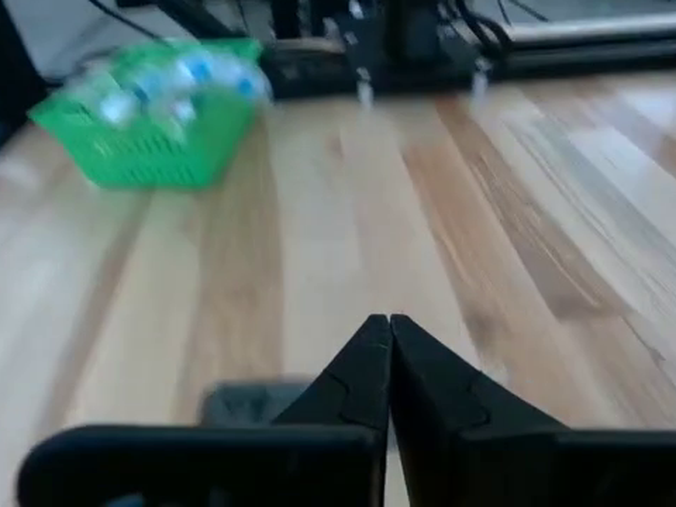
| the surface at (240,83) / the surface at (228,190) distance | 7.7 centimetres |
| the surface at (606,373)–the surface at (285,189) distance | 21.8 centimetres |
| distance camera to the surface at (285,189) | 31.7 centimetres |
| the surface at (469,261) camera depth | 25.2 centimetres |
| the surface at (164,341) distance from lens | 22.2 centimetres |
| depth reading for the surface at (357,197) | 30.5 centimetres |
| estimated depth of the surface at (240,83) | 27.0 centimetres |
